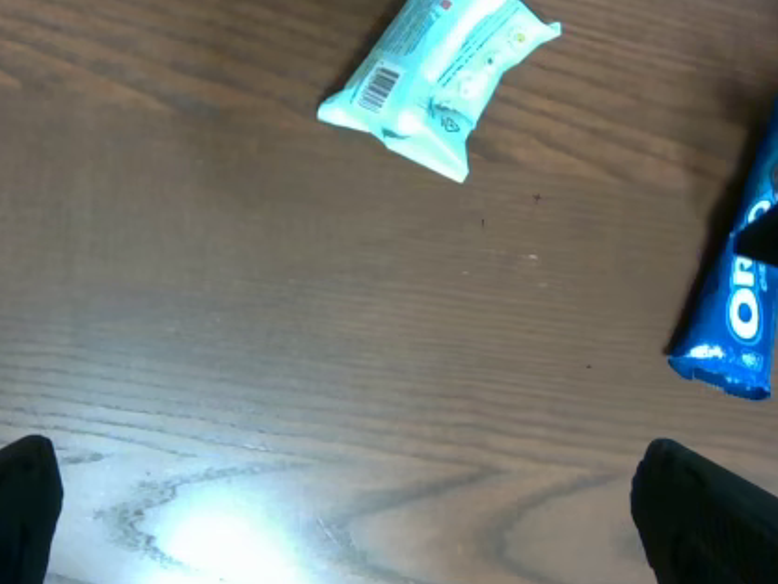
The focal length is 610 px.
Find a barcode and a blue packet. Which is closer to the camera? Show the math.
Barcode: pixel (378, 88), depth ≈ 30.8 cm
Blue packet: pixel (721, 356), depth ≈ 36.1 cm
Comparison: 30.8 < 36.1
Answer: barcode
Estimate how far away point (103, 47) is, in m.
0.312
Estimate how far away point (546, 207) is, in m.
0.364
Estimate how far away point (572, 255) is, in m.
0.368
